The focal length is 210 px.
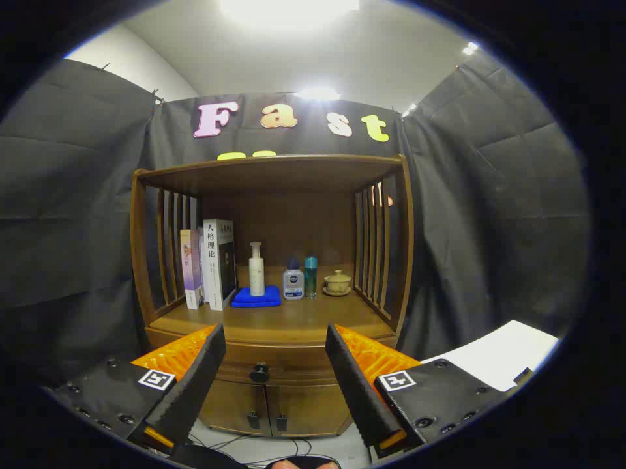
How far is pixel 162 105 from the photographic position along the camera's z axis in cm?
88.6

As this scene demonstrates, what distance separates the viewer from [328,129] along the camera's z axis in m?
1.092

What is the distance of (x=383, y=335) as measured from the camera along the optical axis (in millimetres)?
365

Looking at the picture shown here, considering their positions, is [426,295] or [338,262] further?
[426,295]

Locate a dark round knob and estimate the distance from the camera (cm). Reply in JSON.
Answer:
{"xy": [259, 372], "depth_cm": 29.9}

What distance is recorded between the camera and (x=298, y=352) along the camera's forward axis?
33.7cm

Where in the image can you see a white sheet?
[501, 354]

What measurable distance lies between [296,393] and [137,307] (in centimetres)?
87.3

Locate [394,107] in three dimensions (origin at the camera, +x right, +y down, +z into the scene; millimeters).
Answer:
(684, -1131, 1287)

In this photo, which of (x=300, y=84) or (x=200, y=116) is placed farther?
(x=300, y=84)

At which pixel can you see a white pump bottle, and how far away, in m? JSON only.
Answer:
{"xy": [256, 268], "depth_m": 0.584}

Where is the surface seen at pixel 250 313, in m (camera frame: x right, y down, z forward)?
(-0.149, 0.225, 0.479)

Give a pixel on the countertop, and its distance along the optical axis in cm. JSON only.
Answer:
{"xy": [276, 320], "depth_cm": 44.9}

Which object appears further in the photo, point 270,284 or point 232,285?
point 270,284

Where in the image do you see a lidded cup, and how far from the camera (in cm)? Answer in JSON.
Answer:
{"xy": [336, 283], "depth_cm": 61.5}

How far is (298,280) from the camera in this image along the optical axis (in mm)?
593

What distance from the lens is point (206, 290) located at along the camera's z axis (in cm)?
51.2

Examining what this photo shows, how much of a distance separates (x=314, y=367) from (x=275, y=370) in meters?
0.078

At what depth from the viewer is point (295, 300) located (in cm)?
58.4

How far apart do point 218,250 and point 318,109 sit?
3.763 ft

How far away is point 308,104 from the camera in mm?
1089

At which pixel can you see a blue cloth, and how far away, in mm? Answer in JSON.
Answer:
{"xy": [250, 301], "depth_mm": 524}

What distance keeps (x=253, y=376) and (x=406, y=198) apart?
46.5 centimetres
